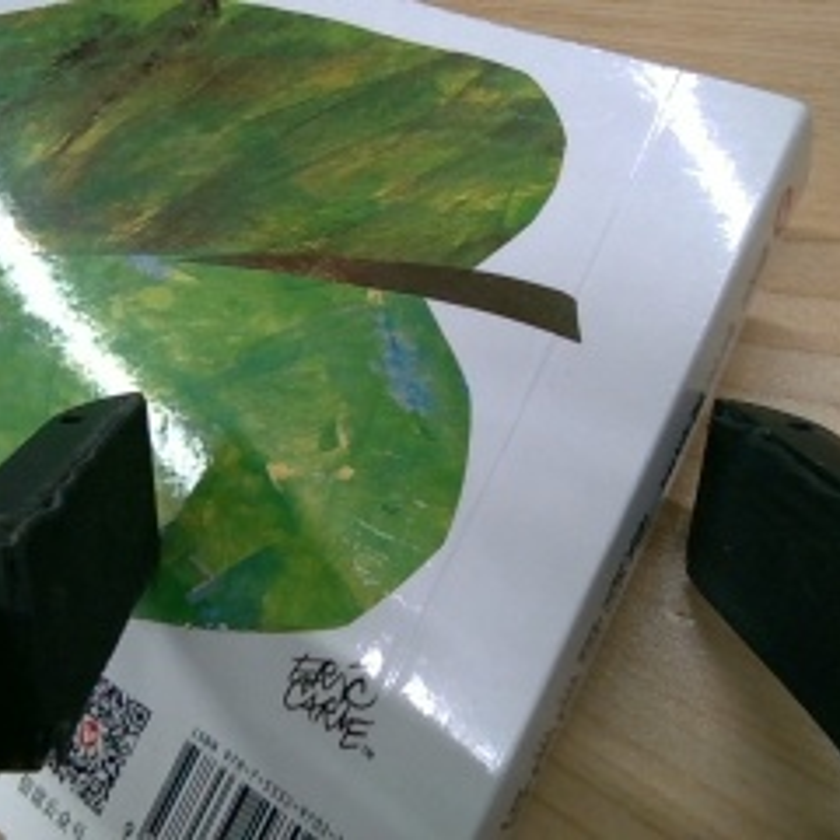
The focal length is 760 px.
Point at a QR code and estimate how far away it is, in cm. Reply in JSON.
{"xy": [113, 722], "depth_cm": 8.5}
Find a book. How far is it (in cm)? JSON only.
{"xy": [383, 225], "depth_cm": 9.6}
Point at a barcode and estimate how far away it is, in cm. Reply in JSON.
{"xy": [211, 806], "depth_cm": 8.0}
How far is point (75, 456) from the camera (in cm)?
7.3
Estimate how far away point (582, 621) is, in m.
0.078
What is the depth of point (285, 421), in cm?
9.1
